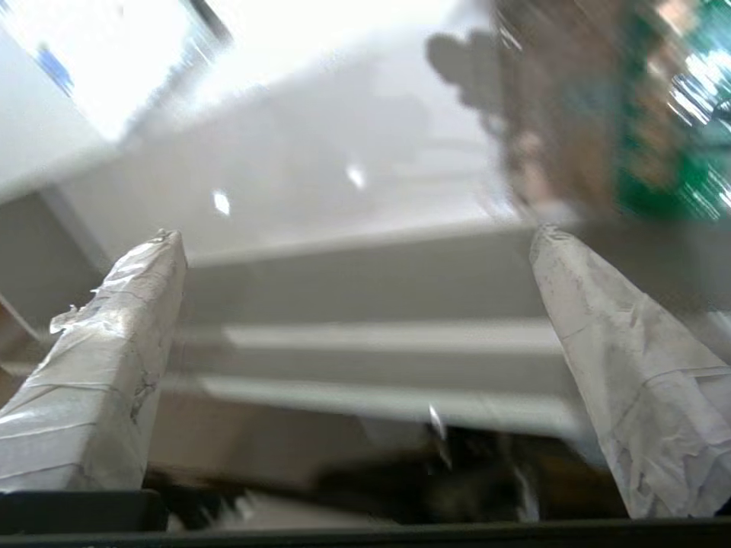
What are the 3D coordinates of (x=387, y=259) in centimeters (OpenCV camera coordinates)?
(2.0, -1.5, 52.3)

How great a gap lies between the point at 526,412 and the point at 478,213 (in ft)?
0.70

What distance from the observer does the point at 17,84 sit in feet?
1.02

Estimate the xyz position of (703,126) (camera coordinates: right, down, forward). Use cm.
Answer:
(23.3, -10.3, 36.3)

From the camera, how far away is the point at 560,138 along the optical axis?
0.41 meters

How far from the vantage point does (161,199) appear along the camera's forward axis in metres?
0.65

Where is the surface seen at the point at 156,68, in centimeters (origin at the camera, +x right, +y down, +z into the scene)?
(-10.0, -9.8, 22.6)

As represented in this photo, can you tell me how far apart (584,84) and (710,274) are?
0.520ft

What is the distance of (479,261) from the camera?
463 mm

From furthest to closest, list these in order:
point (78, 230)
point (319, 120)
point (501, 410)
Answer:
point (78, 230) > point (319, 120) > point (501, 410)

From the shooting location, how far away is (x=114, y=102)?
9.68 inches

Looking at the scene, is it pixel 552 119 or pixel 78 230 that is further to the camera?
pixel 78 230

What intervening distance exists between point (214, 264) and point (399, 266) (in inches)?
12.41

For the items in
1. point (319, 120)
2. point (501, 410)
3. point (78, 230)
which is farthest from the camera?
point (78, 230)

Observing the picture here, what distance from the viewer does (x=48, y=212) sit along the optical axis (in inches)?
29.98

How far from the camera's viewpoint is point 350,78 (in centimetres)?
43.9

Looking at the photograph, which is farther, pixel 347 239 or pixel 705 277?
pixel 347 239

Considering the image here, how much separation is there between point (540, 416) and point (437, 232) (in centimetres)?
23.6

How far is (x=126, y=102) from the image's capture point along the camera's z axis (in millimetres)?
245

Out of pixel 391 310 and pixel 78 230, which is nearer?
pixel 391 310

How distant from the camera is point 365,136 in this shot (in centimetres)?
47.1

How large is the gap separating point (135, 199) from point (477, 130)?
1.595ft

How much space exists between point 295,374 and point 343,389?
0.06 metres
